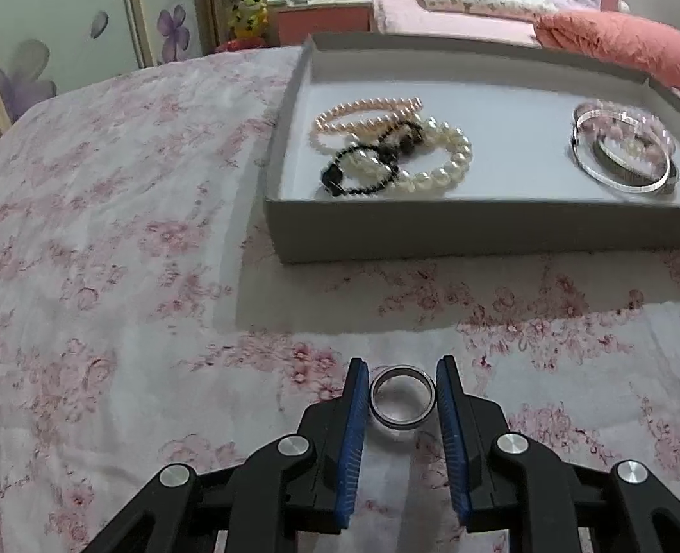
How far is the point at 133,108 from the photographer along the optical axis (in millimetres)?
290

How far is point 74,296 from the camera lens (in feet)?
0.537

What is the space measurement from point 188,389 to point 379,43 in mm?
276

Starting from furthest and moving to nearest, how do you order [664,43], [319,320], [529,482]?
[664,43] → [319,320] → [529,482]

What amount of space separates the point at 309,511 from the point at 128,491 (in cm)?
8.9

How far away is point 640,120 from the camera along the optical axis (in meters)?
0.223

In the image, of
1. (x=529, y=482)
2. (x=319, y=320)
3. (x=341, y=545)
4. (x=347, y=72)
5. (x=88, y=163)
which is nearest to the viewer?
(x=529, y=482)

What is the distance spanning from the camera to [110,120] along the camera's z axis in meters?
0.282

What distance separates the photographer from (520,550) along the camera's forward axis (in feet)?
0.153

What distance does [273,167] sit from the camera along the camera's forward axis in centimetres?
16.1

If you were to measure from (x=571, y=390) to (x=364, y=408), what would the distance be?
0.257 feet

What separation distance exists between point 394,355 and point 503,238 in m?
0.067

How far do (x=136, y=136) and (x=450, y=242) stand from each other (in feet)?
0.786

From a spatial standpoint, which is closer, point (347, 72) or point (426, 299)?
point (426, 299)

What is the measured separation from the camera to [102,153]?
246 millimetres

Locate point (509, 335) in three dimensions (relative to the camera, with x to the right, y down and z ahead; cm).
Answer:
(6.4, 2.3, 14.0)

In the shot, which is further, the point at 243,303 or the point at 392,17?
the point at 392,17

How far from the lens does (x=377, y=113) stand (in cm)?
24.4

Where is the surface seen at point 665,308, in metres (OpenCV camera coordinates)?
(0.151, 0.016, 0.138)

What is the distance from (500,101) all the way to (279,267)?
21.1 cm

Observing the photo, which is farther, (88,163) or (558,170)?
(88,163)

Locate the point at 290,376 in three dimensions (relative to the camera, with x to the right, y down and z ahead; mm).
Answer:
(-18, 35, 136)

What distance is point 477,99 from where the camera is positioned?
0.847ft
